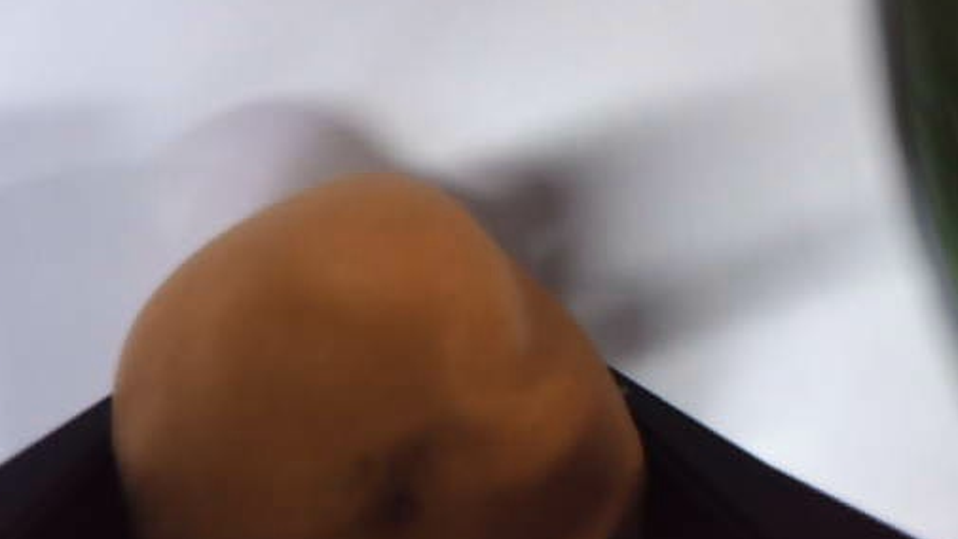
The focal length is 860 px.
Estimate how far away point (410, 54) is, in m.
0.150
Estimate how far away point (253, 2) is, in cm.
14.7
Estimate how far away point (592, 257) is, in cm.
15.8
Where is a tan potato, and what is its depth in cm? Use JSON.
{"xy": [378, 454], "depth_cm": 8.2}
